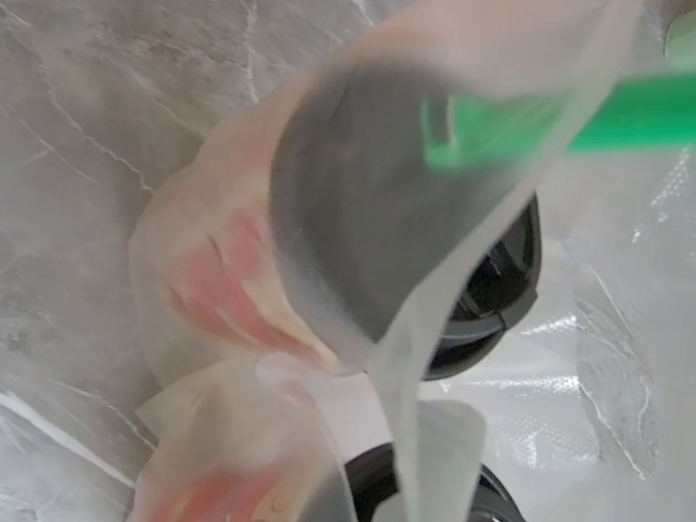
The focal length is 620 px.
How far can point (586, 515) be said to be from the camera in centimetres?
44.0

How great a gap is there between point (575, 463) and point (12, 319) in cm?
36.7

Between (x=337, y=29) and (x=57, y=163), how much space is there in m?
0.182

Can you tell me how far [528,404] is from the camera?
0.425 meters

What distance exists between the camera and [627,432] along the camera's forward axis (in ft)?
1.559

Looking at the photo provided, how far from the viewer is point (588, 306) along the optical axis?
0.470 meters

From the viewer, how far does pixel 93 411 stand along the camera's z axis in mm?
286

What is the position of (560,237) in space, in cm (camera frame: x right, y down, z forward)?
(15.8, -1.6, 46.3)

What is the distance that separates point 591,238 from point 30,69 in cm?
39.3

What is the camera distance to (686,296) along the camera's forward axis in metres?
0.538

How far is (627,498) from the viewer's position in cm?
46.6

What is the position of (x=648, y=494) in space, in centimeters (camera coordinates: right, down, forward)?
(23.0, 16.7, 47.7)

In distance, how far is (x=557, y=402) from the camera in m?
0.440

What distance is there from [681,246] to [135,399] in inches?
18.48

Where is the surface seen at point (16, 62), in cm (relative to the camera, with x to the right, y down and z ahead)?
(-15.3, -8.6, 28.7)

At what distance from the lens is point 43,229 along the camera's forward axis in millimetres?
285
